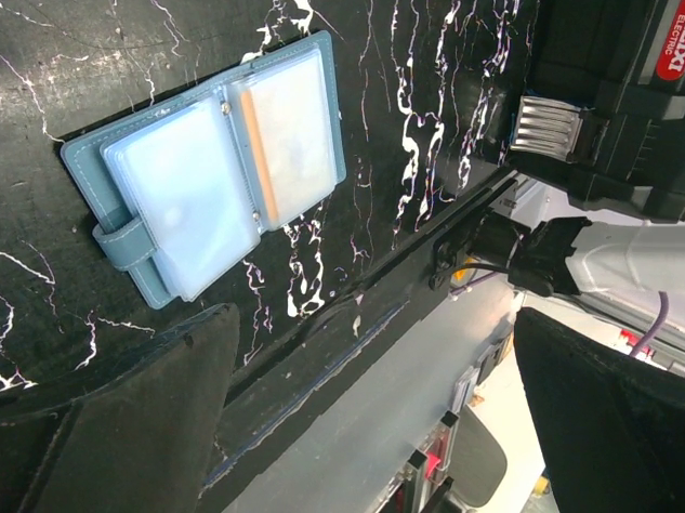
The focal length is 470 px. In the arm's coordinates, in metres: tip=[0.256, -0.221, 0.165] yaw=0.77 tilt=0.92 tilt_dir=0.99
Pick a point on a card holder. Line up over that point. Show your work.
Card holder: at (196, 174)
Going straight down, the gripper lands at: (149, 180)
Offset right in the image ≈ 0.025 m
Offset up in the image ≈ -0.009 m
Image right, in the arm's axes = (cos(yaw), sin(yaw)) = (cos(0.77), sin(0.77)) = (0.718, 0.696)
Image up, in the arm's axes = (-sin(yaw), cos(yaw)) = (-0.696, 0.718)
Move = offset right × image right + offset up × image up = 0.025 × (0.718, 0.696) + (-0.009) × (-0.696, 0.718) = (0.024, 0.011) m
Target = tip + move = (0.256, -0.221) + (0.024, 0.011) = (0.280, -0.210) m
Distance to move = √(0.024² + 0.011²) = 0.026 m
Lined up to begin with (within 0.02 m)? 0.026 ≥ 0.02, so no
